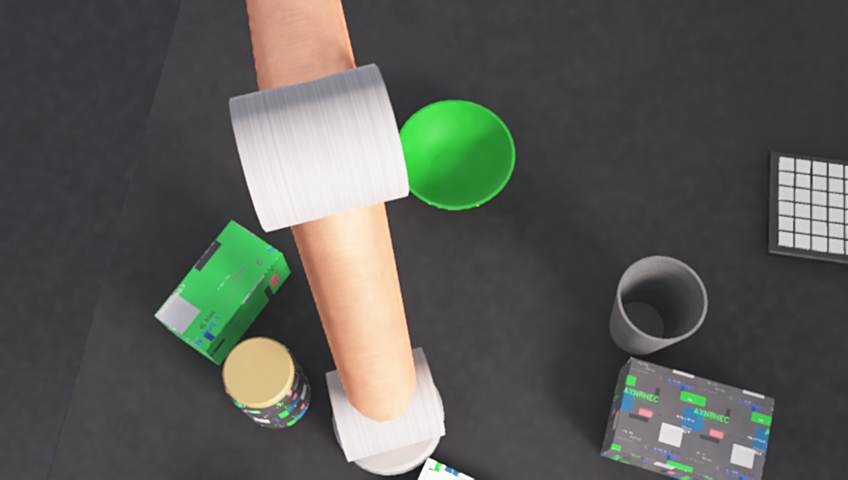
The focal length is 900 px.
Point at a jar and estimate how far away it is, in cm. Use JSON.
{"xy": [266, 382], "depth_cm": 86.2}
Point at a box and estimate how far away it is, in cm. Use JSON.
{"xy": [224, 292], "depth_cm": 95.5}
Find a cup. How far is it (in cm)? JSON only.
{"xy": [657, 305], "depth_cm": 100.5}
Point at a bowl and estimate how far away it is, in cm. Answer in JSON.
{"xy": [456, 154], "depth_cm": 108.2}
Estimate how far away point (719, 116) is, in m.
1.104
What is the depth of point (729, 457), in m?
0.903
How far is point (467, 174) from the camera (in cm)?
107.3
